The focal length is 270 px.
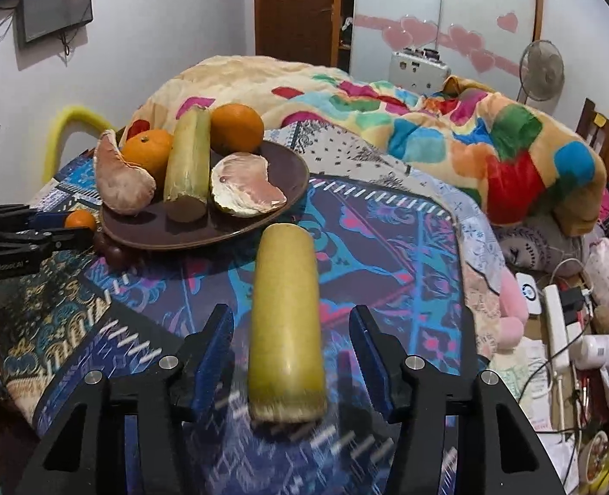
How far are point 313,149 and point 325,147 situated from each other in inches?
0.84

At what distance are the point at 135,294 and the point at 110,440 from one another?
0.416 ft

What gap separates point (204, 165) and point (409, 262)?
0.561 feet

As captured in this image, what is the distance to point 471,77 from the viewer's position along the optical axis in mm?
1343

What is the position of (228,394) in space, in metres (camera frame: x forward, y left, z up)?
(0.115, 0.037, -0.074)

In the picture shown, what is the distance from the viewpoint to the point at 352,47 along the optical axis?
4.992 feet

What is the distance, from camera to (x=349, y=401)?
4.60 inches

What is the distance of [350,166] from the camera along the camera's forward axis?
0.874ft

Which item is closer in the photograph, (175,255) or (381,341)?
(381,341)

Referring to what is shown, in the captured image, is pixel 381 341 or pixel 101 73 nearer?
pixel 381 341

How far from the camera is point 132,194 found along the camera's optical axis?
18.0 centimetres

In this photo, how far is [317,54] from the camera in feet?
6.723

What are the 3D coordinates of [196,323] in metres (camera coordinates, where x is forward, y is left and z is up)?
(0.141, 0.062, -0.044)

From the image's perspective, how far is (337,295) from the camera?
0.164m

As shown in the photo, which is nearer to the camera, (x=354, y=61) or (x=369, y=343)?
(x=369, y=343)

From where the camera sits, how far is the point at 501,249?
1.442 ft

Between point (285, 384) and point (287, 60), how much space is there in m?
2.820
